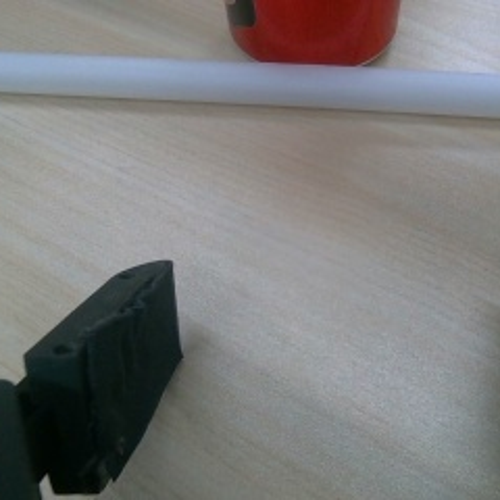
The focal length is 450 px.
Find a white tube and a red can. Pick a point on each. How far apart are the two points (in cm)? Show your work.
White tube: pixel (223, 84), depth: about 14.0 cm
Red can: pixel (313, 26), depth: about 12.9 cm
Offset in the image plane: about 3.0 cm
Depth offset = 14.0 - 12.9 = 1.1 cm
Distance = sqrt(offset in the image plane^2 + depth offset^2) = sqrt(3.0^2 + 1.1^2) = 3.2 cm
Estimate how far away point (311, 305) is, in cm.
11.0
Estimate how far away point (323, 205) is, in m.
0.124
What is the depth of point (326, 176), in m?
0.129
